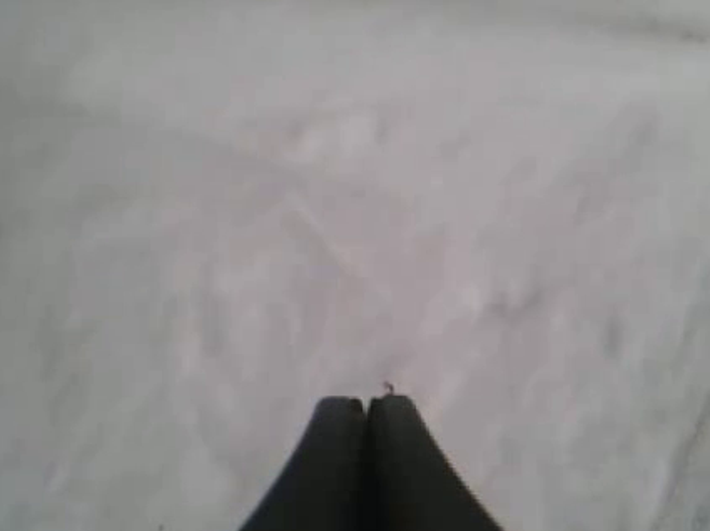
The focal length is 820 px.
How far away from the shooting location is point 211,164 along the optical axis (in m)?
0.192

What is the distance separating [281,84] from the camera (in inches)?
7.61

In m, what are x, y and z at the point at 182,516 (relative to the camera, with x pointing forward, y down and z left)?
(0.204, 0.061, 0.042)

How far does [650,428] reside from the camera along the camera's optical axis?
0.208 metres

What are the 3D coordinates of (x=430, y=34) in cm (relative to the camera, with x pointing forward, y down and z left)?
(19.9, -5.7, -1.8)

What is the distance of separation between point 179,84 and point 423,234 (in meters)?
0.069

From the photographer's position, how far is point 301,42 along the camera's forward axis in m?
0.193

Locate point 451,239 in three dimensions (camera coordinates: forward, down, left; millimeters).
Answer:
(206, -7, -24)

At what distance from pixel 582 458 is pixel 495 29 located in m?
0.109

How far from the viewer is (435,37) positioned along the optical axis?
20.0cm

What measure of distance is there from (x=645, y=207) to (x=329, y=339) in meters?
0.086

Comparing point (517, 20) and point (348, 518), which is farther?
point (517, 20)

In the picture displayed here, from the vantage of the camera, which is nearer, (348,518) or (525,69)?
(348,518)

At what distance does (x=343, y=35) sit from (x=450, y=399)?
93 millimetres

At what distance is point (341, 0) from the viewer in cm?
19.3

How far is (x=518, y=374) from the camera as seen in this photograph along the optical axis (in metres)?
0.207

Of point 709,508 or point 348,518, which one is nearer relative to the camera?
point 348,518

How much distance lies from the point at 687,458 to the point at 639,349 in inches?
1.16

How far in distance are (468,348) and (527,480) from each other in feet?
0.117

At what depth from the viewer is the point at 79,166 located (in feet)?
0.621

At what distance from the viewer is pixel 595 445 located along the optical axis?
207 millimetres
